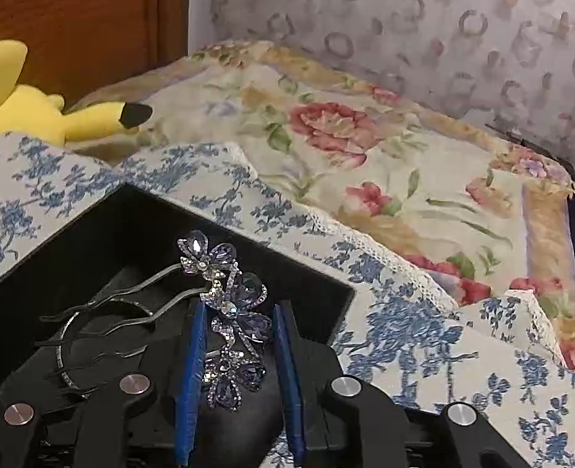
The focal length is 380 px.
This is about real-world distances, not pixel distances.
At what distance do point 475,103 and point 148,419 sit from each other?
2.034 meters

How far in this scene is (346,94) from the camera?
1149 millimetres

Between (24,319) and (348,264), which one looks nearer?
(24,319)

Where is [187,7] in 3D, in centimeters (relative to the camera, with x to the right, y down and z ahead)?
(-52.4, -126.0, 179.4)

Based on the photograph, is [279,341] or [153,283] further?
[153,283]

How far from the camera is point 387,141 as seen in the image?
0.971 meters

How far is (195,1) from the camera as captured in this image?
183.9cm

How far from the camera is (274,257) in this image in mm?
164

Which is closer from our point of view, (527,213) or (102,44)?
(527,213)

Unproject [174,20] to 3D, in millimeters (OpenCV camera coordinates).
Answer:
(-441, -876, 1333)

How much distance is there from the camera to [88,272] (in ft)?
0.588

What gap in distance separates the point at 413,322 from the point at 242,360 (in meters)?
0.133

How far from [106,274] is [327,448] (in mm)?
167

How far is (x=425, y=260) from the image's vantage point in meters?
0.653

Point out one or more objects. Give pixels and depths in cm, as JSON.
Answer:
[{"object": "jeweled hair comb", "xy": [227, 315], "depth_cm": 12.1}]

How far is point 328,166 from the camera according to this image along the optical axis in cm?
82.8

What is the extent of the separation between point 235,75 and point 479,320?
93.5 centimetres

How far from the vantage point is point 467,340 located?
0.689 ft
